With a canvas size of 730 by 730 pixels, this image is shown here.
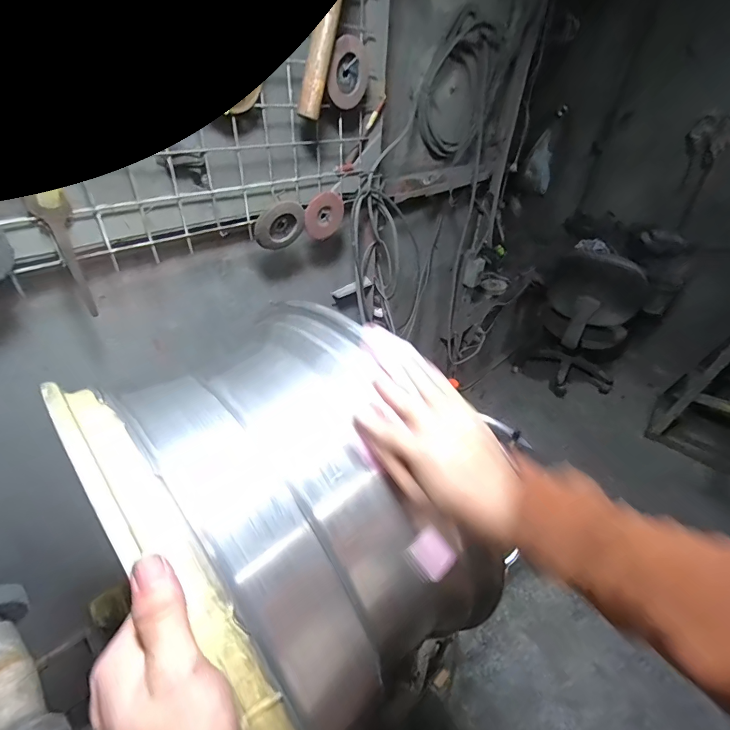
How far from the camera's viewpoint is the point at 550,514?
275mm

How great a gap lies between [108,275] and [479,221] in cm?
111.1

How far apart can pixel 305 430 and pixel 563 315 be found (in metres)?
1.70

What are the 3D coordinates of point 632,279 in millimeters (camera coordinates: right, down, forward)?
(1059, -338, 1497)

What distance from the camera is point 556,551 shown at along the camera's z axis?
0.26 m

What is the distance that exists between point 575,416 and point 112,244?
1.87 m

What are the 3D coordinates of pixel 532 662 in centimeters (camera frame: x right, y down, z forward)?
(46.7, 83.0, 105.2)

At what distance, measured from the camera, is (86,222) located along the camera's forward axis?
0.46m

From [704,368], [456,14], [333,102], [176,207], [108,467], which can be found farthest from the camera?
[704,368]

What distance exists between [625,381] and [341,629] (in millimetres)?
1827

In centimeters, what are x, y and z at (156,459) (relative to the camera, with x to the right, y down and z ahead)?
(-14.0, 6.4, 25.4)

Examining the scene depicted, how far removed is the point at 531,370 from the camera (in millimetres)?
1903

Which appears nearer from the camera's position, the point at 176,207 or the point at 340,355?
the point at 340,355

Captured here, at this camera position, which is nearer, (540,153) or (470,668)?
(470,668)

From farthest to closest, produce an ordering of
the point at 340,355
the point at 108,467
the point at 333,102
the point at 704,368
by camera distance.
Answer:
the point at 704,368
the point at 333,102
the point at 340,355
the point at 108,467

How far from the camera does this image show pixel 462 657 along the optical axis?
1.04 m

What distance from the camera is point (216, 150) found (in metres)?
0.54

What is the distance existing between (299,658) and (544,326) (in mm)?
1796

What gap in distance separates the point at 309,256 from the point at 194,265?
0.25 metres

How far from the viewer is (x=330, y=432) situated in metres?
0.32

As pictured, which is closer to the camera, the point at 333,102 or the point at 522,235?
the point at 333,102

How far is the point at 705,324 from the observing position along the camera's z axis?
141.7cm

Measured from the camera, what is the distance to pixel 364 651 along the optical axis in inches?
10.72
